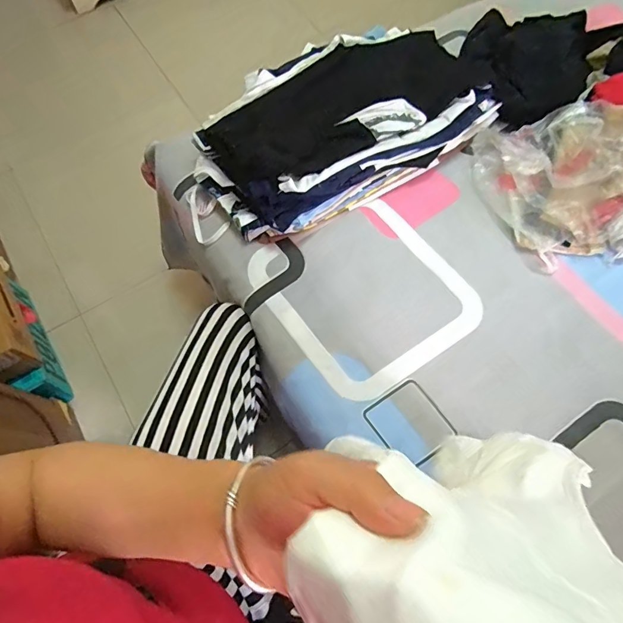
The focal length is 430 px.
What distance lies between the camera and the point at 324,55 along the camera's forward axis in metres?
0.741

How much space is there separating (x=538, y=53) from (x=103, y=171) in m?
1.544

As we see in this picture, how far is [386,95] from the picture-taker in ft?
2.372

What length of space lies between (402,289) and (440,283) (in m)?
0.061

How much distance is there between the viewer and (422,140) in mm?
704

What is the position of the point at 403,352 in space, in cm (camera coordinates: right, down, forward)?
(13.3, 6.0, 62.5)

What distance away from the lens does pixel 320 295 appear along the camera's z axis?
0.663m

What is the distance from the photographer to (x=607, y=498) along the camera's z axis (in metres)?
0.542

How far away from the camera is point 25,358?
3.000ft

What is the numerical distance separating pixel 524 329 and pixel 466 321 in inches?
3.43

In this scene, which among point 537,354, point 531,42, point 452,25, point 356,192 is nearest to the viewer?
point 537,354

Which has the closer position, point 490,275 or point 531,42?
point 490,275

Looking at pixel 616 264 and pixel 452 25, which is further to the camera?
pixel 452 25

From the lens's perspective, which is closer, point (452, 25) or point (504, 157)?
point (504, 157)

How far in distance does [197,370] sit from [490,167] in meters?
0.584

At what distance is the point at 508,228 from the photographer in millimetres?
690

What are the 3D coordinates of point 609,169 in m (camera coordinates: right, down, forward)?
(0.441, -0.210, 0.638)

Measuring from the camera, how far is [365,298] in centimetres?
65.6

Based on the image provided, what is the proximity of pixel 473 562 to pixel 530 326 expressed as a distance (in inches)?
22.18

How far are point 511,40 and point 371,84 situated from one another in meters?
0.302

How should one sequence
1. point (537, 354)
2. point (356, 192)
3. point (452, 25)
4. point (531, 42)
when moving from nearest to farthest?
1. point (537, 354)
2. point (356, 192)
3. point (531, 42)
4. point (452, 25)

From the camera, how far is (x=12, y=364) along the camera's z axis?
892 mm

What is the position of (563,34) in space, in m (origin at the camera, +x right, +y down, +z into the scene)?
(0.474, -0.521, 0.811)
